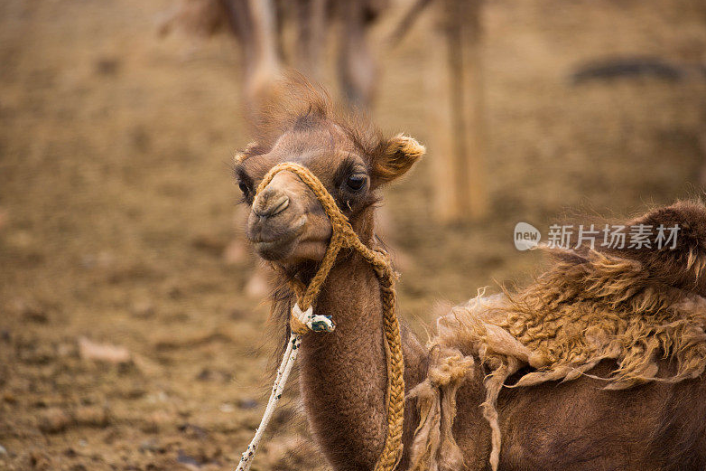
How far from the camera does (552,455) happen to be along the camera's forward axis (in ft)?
15.2

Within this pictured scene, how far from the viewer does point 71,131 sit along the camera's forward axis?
65.8ft

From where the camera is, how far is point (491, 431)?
4.76 metres

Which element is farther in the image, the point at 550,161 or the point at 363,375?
the point at 550,161

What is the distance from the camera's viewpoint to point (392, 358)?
190 inches

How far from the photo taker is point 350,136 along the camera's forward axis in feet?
16.5

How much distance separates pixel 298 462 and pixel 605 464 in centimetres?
196

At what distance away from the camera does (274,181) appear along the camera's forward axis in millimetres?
4379

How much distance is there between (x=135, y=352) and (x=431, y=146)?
8.53 m

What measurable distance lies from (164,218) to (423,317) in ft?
19.9

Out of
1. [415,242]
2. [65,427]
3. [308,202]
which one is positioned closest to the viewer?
[308,202]

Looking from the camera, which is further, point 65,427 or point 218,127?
point 218,127

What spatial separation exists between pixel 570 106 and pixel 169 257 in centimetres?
871

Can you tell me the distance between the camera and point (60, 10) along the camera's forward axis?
27393mm

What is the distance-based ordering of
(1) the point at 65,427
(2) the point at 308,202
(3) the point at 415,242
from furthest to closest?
(3) the point at 415,242, (1) the point at 65,427, (2) the point at 308,202

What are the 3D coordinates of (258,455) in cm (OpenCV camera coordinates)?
(-46, 108, 706)

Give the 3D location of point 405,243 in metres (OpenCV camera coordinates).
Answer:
(0.54, 0.08, 14.80)

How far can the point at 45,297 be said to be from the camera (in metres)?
11.6

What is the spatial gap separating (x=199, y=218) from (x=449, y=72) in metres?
3.23

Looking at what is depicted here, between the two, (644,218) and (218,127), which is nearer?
(644,218)

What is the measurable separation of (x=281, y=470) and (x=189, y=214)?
391 inches

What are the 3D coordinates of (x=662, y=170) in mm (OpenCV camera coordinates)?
(3589, -754, 16657)

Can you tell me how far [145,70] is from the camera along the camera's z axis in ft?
80.1
